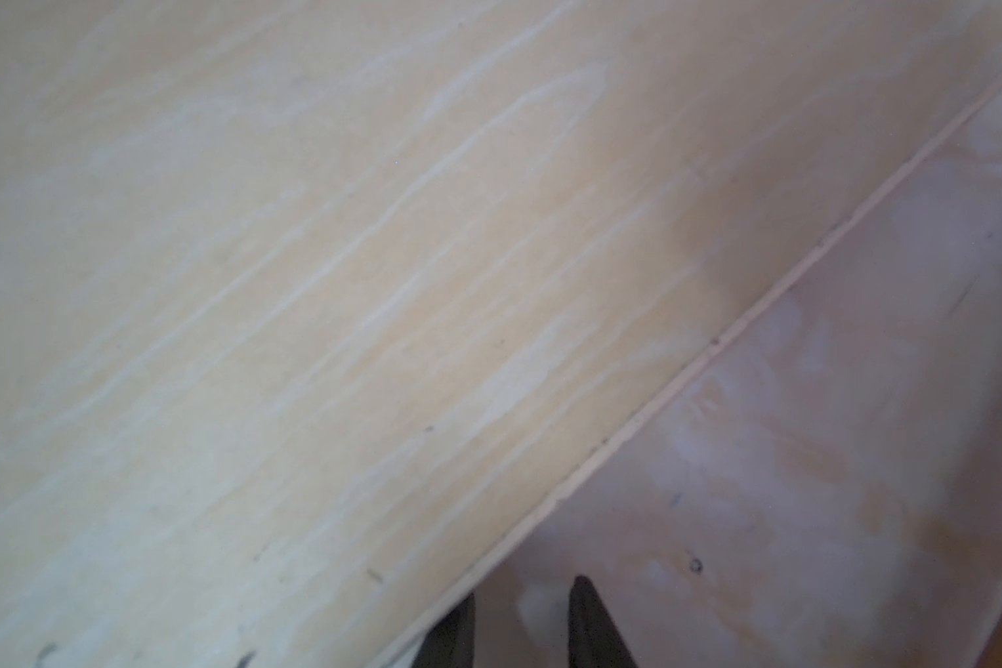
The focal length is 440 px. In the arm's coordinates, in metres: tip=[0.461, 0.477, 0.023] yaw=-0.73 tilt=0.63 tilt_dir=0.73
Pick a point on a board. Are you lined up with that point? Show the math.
Board: pixel (220, 275)
Spot straight below the gripper: (513, 600)
Offset right in the picture ≈ -0.058 m
Offset up in the picture ≈ 0.060 m
Picture right, in the arm's axes = (cos(yaw), sin(yaw)) = (cos(-0.73), sin(-0.73)) = (0.745, -0.667)
Picture up, in the arm's axes = (-sin(yaw), cos(yaw)) = (0.667, 0.745)
Move = offset right * picture right + offset up * picture up = -0.058 * (0.745, -0.667) + 0.060 * (0.667, 0.745) = (-0.003, 0.083) m
Goal = tip + move = (0.461, 0.477) + (-0.003, 0.083) = (0.458, 0.560) m
Distance to move = sqrt((-0.003)^2 + 0.083^2) = 0.083 m
Lined up (within 0.02 m)? 0.083 >= 0.02, so no
